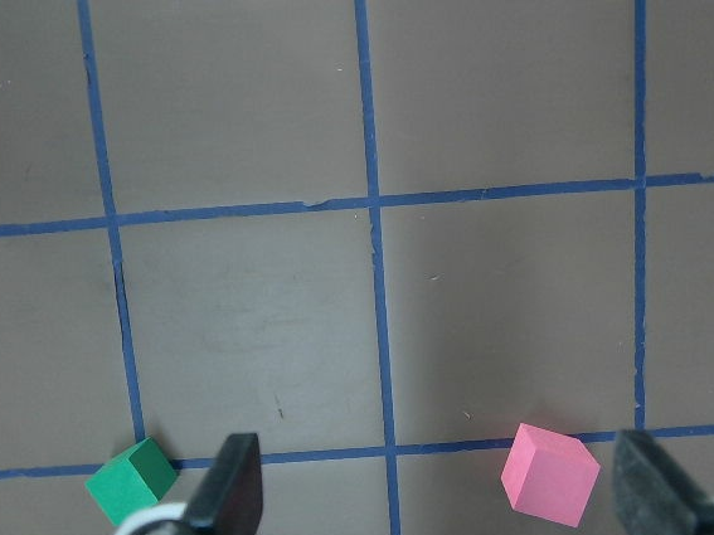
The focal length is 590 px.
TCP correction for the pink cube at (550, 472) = 114 millimetres to the right / 174 millimetres down.
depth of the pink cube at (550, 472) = 498 millimetres.
